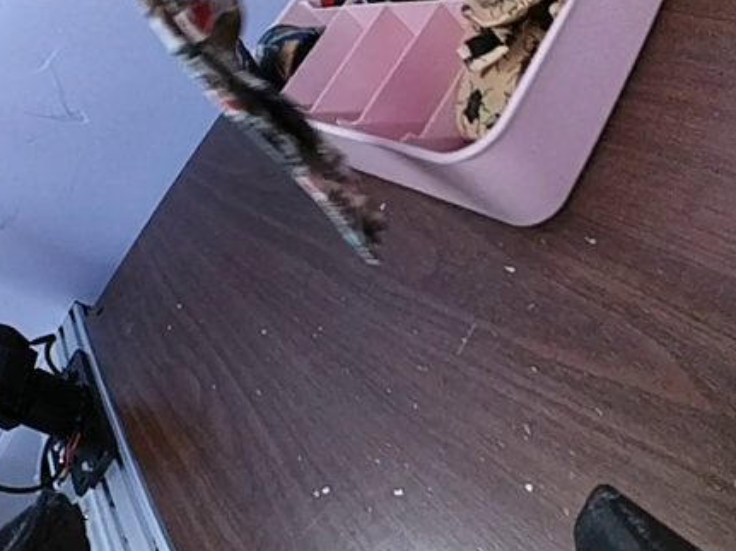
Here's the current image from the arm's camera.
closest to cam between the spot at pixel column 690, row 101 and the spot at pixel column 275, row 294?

the spot at pixel column 690, row 101

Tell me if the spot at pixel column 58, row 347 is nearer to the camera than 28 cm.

nope

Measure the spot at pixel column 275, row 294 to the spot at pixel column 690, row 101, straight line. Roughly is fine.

31 cm

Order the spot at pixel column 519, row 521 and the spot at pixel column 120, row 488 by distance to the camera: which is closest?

the spot at pixel column 519, row 521

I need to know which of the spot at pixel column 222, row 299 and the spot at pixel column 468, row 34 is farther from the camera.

the spot at pixel column 222, row 299

